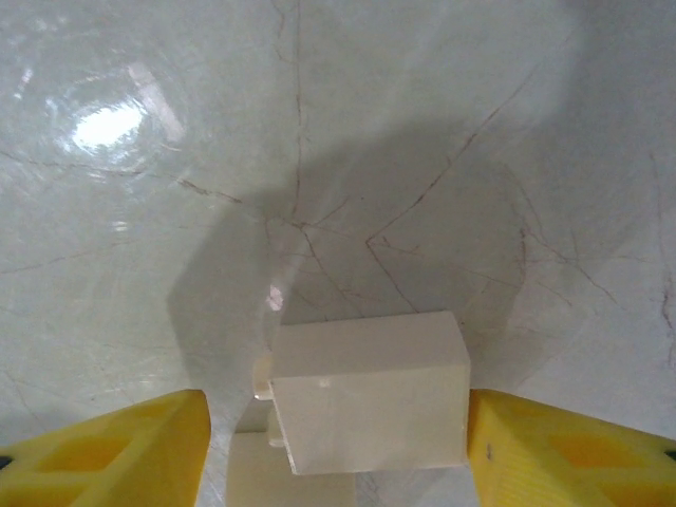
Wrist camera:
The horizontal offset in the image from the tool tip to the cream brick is 0.7 centimeters right.
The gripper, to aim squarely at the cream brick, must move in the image up.
